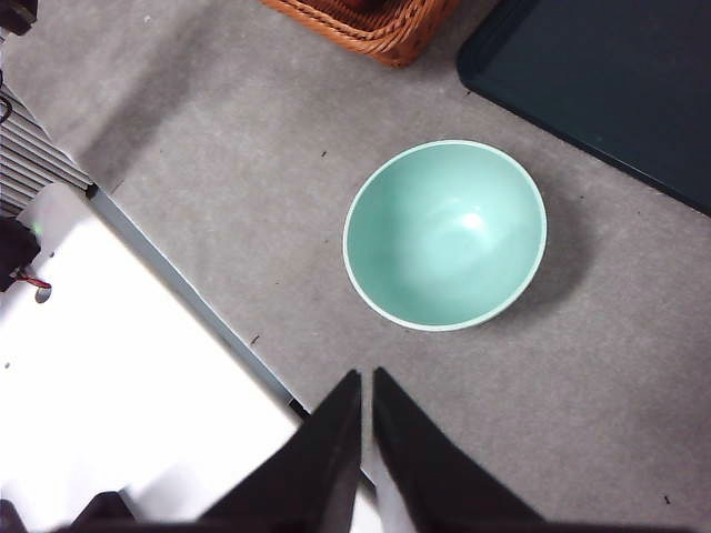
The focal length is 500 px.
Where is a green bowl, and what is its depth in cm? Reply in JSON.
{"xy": [444, 233], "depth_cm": 34.5}
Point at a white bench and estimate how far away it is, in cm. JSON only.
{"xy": [111, 366], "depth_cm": 40.6}
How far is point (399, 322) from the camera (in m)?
0.290
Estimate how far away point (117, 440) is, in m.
0.383
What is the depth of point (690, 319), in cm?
28.6
